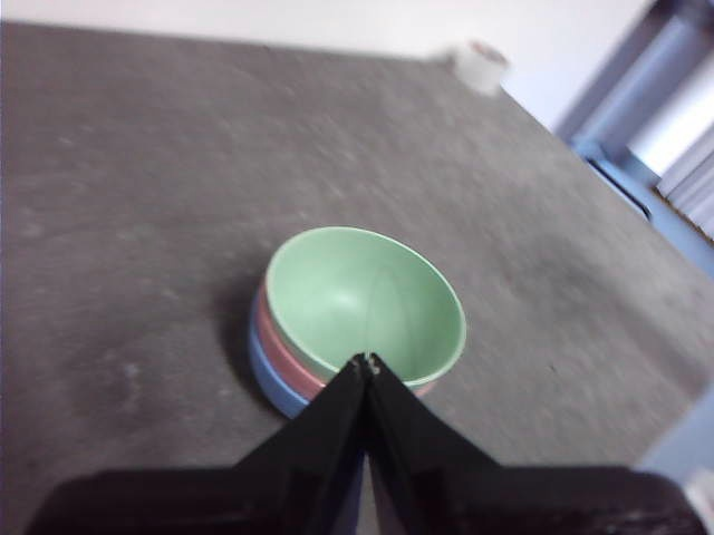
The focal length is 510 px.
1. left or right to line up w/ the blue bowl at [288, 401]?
My answer: left.
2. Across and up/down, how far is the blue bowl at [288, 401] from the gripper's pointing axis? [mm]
The sideways and vertical offset from the gripper's axis to the blue bowl at [288, 401] is 52 millimetres left and 134 millimetres down.
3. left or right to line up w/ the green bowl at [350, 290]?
My answer: left.
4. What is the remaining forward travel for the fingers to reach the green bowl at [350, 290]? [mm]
About 301 millimetres.
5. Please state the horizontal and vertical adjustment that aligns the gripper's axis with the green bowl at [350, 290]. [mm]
It's 13 millimetres left and 105 millimetres down in the gripper's frame.
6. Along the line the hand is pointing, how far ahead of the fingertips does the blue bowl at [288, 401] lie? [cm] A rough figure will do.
18 centimetres forward.
